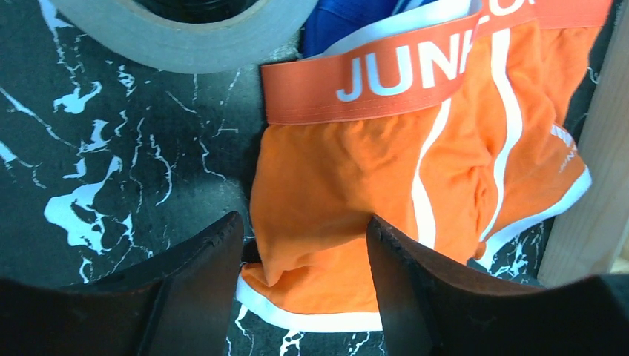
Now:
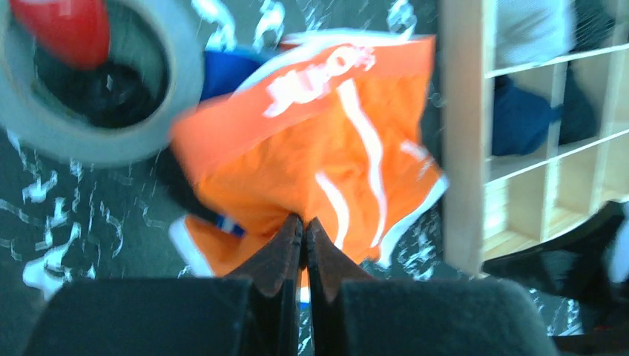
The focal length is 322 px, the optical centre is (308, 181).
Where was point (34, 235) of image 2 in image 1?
[64, 161]
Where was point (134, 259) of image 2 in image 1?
[183, 212]
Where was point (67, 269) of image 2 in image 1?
[99, 214]
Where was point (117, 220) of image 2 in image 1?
[168, 161]
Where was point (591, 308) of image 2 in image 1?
out of view
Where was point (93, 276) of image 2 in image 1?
[129, 225]
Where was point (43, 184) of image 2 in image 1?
[82, 89]
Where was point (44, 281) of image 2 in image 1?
[70, 219]
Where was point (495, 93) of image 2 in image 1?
out of view
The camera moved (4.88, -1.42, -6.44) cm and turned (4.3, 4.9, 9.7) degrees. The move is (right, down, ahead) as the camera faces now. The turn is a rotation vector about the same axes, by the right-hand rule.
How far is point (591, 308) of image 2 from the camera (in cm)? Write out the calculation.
In image 1: out of view, so can't triangulate
Depth by eye ≈ 26.2 cm
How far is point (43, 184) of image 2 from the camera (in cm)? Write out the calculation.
In image 1: (82, 89)
Lens distortion: small
With the camera's turn undone = (82, 89) rotated by (-4.3, -4.9, -9.7) degrees = (31, 153)
Parallax in y = 153 - 184 = -31 px
Pixels from centre = 153 - 181 = -28 px
Depth = (focal length × move down - pixels from centre × move ahead) / parallax = (322 × (-1.42) - (-28) × (-6.44)) / (-31) = (-457.24 - 180.32) / (-31) = -637.56 / (-31) = 20.6 cm
